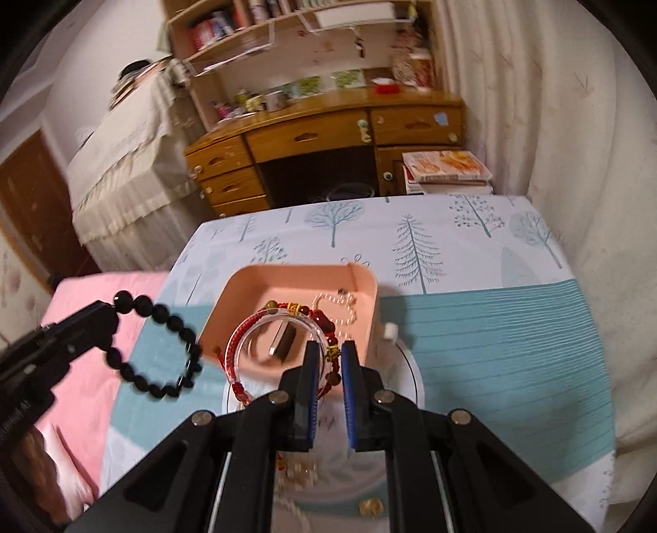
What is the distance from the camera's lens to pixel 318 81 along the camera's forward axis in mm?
1037

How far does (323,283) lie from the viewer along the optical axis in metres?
0.29

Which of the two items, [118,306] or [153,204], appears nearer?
[118,306]

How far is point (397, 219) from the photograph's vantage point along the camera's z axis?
0.36 metres

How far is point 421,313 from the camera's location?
257 millimetres

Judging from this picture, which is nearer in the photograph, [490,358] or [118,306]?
[118,306]

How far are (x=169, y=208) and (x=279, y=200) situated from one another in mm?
583

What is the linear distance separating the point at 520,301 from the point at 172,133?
4.654 ft

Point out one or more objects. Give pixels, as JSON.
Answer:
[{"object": "red corded bracelet", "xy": [288, 327]}]

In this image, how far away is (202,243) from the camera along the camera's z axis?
1.463 feet

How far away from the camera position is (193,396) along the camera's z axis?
247 millimetres

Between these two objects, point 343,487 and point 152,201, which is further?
point 152,201

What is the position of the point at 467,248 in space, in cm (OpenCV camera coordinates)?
(18.3, -4.6, 29.7)

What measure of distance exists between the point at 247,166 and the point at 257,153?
0.08 metres

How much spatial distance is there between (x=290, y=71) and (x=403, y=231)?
1300mm

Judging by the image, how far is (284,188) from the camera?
3.845ft

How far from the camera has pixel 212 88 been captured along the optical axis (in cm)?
96.2

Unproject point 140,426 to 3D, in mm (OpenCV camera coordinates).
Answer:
(-259, 196, 226)
